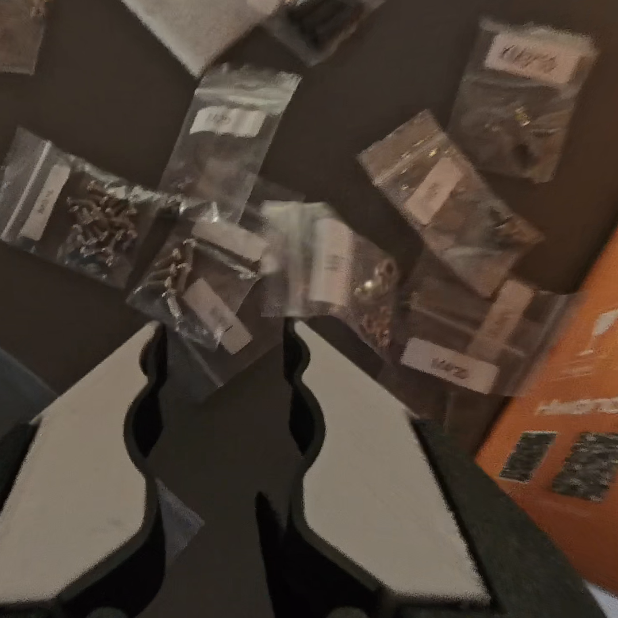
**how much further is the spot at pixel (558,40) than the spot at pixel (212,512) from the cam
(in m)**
The spot at pixel (558,40) is farther by 0.052 m.

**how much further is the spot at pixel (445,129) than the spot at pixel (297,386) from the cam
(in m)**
The spot at pixel (445,129) is farther by 0.088 m.

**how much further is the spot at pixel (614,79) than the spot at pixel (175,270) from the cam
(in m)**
The spot at pixel (614,79) is farther by 0.036 m.

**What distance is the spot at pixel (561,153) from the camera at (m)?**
Roughly 0.194 m from the viewpoint.

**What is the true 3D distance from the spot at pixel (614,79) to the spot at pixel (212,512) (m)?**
It comes to 0.213 m.

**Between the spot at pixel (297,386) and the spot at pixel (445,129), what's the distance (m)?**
Around 0.130 m, point to point.

